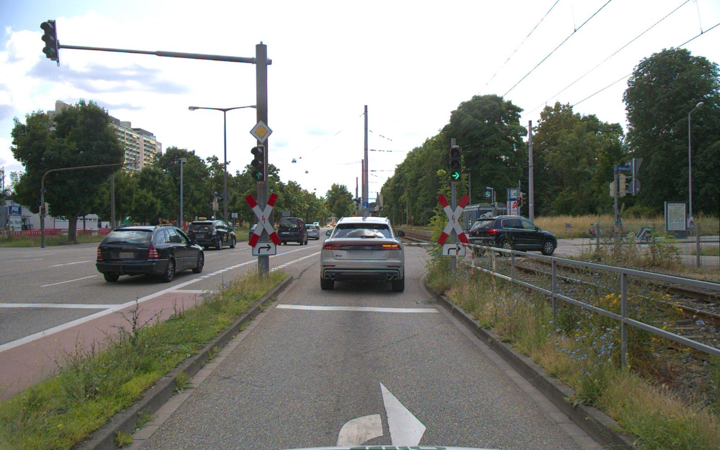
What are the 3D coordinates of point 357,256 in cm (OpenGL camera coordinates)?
(-18, -74, -1344)

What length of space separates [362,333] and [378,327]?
649mm

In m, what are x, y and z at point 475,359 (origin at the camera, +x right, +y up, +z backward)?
(1.29, -1.55, -7.09)

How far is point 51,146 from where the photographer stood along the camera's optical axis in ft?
170

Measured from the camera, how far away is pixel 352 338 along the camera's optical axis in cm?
833

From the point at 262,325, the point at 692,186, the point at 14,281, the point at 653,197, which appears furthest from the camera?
the point at 653,197

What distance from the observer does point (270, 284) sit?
14107 millimetres

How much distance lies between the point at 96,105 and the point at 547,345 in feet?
176

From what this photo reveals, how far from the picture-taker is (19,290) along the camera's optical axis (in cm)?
1374

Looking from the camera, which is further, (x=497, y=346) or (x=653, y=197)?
(x=653, y=197)

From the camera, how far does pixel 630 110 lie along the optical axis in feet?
214

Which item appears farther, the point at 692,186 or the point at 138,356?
the point at 692,186

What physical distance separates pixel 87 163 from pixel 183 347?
50940mm

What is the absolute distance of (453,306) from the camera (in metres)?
11.0

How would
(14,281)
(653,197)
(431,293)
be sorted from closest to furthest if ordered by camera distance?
(431,293), (14,281), (653,197)

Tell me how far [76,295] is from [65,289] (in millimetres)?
1377

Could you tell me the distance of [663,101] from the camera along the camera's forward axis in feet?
198

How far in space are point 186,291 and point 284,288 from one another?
7.33 feet

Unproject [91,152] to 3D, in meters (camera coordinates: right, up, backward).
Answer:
(-23.91, 5.71, -52.77)

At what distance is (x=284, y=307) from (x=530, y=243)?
17.1 metres

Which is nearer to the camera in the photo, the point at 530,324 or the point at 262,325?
the point at 530,324

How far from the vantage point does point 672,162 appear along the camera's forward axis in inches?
2411

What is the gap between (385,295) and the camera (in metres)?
13.5
